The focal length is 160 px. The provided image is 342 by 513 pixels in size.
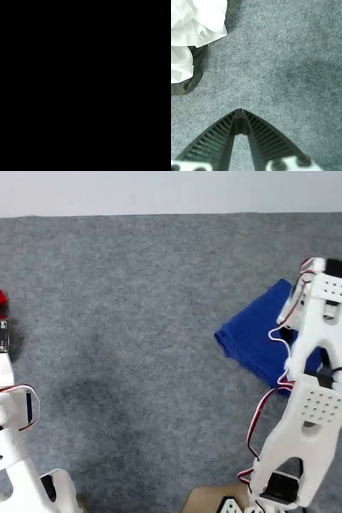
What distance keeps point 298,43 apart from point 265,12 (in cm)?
6.1

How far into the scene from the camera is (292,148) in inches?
3.24

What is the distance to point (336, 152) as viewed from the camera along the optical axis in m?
0.205

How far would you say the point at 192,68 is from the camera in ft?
0.652

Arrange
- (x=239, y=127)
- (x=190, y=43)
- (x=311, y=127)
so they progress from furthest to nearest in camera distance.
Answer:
1. (x=311, y=127)
2. (x=190, y=43)
3. (x=239, y=127)

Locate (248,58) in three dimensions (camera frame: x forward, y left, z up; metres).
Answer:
(0.221, 0.011, 0.037)

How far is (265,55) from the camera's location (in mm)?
218

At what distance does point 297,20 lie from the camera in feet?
0.704

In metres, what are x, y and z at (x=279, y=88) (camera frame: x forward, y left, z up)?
(0.215, -0.031, -0.005)

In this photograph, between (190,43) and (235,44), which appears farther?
(235,44)

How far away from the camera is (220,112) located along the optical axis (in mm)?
223

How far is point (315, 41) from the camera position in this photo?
21.2 cm

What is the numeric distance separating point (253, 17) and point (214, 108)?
0.137m

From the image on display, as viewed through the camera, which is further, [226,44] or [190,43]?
[226,44]

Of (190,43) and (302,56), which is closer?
(190,43)

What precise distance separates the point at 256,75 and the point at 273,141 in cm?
13.8

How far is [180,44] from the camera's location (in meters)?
0.169

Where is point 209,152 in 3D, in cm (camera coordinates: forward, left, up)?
(8.1, 2.4, -3.4)

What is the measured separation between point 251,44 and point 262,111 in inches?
3.64

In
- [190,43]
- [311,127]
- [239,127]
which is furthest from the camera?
[311,127]

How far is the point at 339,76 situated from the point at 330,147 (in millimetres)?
90

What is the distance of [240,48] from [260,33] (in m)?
0.035

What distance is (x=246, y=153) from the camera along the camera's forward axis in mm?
213
